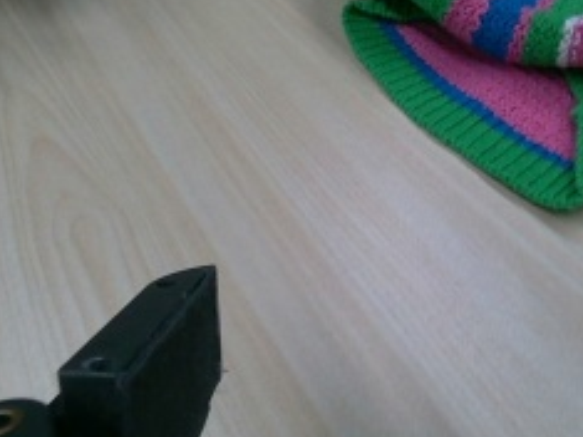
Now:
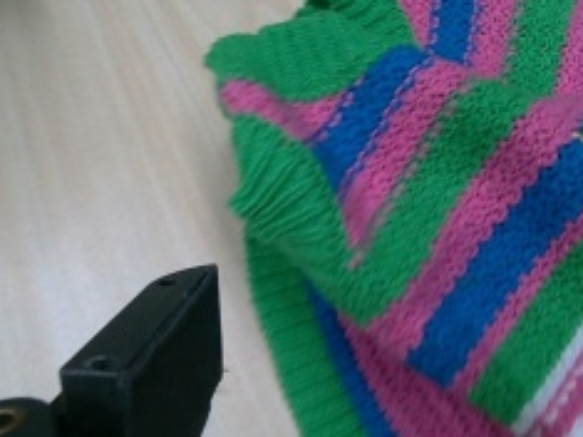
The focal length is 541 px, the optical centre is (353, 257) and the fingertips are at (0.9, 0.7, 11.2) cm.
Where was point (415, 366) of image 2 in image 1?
[478, 45]
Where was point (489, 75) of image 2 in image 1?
out of view
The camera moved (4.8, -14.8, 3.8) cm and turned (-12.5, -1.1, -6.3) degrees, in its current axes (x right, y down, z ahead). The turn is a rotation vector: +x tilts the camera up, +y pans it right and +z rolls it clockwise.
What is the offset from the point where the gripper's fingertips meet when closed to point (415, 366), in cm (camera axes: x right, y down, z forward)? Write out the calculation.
Same point in image 1: (478, 45)
Lens distortion: small
Without the rotation = (478, 45) rotated by (12.5, 1.1, 6.3) degrees = (537, -89)
Shift in y = -89 - 366 = -455 px
Pixels from centre = -89 - 257 = -346 px
Depth = (focal length * move down - pixels from centre * move ahead) / shift = (541 * (-14.8) - (-346) * 3.8) / (-455) = (-8006.8 - (-1314.8)) / (-455) = -6692 / (-455) = 14.7 cm
Right of the camera = (x - centre x) * depth / focal length = (415 - 353) * 14.7 / 541 = 1.7 cm
Down from the camera = (y - centre y) * depth / focal length = (366 - 257) * 14.7 / 541 = 3.0 cm
Offset = (right, down, depth) - fingertips = (1.7, 3.0, 14.7) - (0.9, 0.7, 11.2) = (0.8, 2.3, 3.5) cm
Between the fingers? no
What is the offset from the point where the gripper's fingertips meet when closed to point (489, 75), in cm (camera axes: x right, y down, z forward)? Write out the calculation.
Same point in image 1: out of view, so can't triangulate
Depth ≈ 17.9 cm
Right of the camera = (x - centre x) * depth / focal length = (489 - 353) * 17.9 / 541 = 4.5 cm
Down from the camera = (y - centre y) * depth / focal length = (75 - 257) * 17.9 / 541 = -6.0 cm
Offset = (right, down, depth) - fingertips = (4.5, -6.0, 17.9) - (0.9, 0.7, 11.2) = (3.6, -6.7, 6.7) cm
Between the fingers? no
